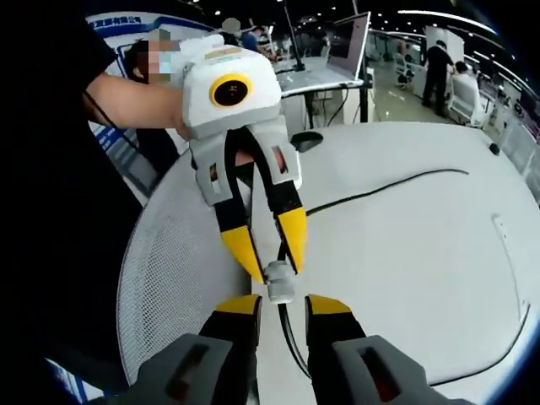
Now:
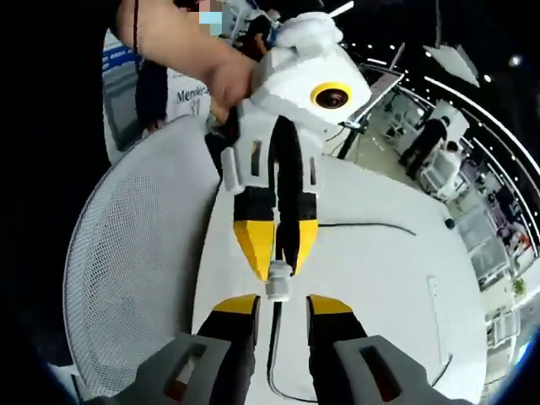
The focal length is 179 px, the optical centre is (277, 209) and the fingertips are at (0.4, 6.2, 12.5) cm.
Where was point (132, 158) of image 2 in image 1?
[153, 205]
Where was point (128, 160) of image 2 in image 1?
[150, 208]
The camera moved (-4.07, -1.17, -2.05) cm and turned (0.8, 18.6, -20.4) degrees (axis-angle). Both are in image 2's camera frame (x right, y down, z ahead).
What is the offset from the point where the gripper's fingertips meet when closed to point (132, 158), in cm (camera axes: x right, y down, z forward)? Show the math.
Match in image 1: (153, 205)
Lens distortion: too large to triangulate
Estimated depth ≈ 17.8 cm
Right of the camera ≈ -20.0 cm
Down from the camera ≈ -7.0 cm
From the fingertips = (right, down, depth) - fingertips = (-20.0, -7.0, 17.8) - (0.4, 6.2, 12.5) = (-20.4, -13.2, 5.3) cm
If I closed now, would that point be between the fingertips? no
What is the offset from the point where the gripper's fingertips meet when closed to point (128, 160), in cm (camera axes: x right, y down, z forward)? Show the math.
Match in image 1: (150, 208)
Lens distortion: too large to triangulate
Estimated depth ≈ 17.3 cm
Right of the camera ≈ -20.1 cm
Down from the camera ≈ -6.6 cm
From the fingertips = (right, down, depth) - fingertips = (-20.1, -6.6, 17.3) - (0.4, 6.2, 12.5) = (-20.5, -12.8, 4.8) cm
If I closed now, would that point be between the fingertips? no
